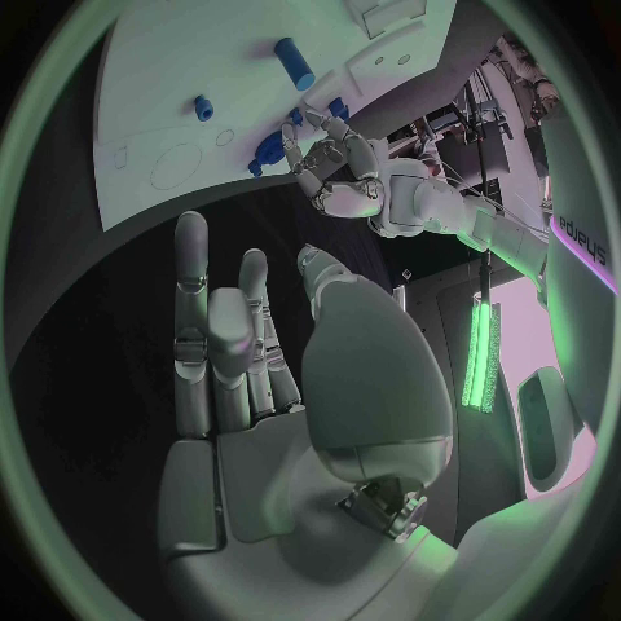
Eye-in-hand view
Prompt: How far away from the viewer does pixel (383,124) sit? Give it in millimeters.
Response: 384mm, roughly.

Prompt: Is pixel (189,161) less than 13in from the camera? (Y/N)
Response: Y

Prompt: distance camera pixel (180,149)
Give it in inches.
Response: Somewhere near 4.8in.

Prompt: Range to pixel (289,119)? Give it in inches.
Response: Roughly 7.6in from the viewpoint.

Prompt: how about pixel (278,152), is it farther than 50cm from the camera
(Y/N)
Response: N

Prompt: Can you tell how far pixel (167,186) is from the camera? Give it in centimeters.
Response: Close to 15.6cm.

